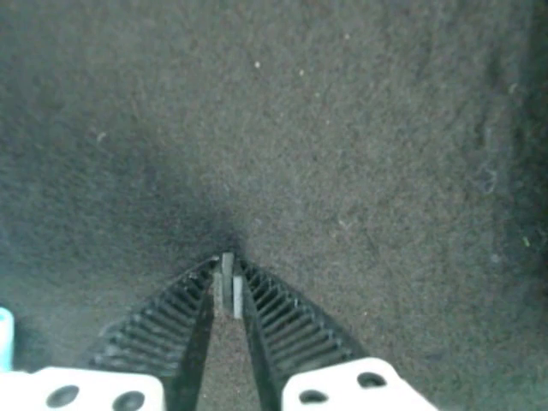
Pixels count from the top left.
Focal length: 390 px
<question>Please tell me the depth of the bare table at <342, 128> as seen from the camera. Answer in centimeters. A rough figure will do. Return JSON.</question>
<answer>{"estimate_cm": 14}</answer>
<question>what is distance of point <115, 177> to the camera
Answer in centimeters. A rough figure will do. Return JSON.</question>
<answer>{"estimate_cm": 14}</answer>
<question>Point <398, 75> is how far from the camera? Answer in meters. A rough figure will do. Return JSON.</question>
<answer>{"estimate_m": 0.14}</answer>
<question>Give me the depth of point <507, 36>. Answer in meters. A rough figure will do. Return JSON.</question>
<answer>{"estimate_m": 0.14}</answer>
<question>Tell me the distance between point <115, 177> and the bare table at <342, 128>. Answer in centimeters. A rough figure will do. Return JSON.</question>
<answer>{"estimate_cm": 8}</answer>
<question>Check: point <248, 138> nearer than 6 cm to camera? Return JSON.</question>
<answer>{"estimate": false}</answer>
